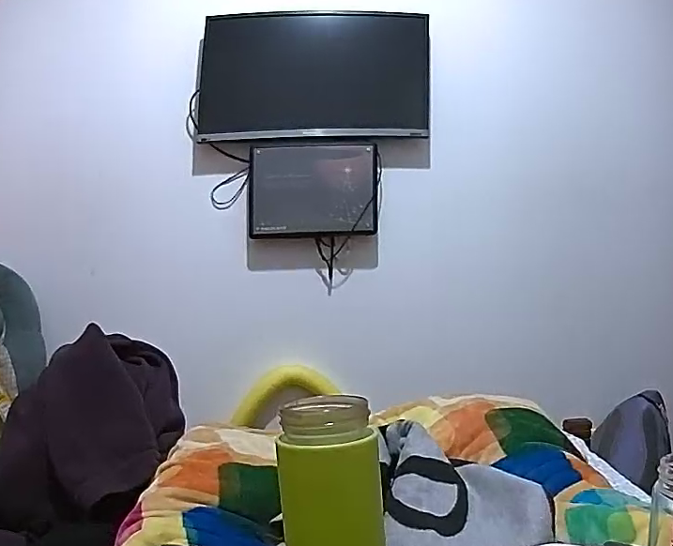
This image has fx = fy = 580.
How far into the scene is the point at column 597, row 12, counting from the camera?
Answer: 6 feet
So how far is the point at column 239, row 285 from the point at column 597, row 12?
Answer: 5 feet
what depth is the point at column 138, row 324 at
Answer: 6 feet
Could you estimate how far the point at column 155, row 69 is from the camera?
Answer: 6 feet
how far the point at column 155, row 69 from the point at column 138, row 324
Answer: 3 feet
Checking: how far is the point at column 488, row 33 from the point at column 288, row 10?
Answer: 2 feet
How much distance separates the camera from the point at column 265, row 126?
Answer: 6 feet
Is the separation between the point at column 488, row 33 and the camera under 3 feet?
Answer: no
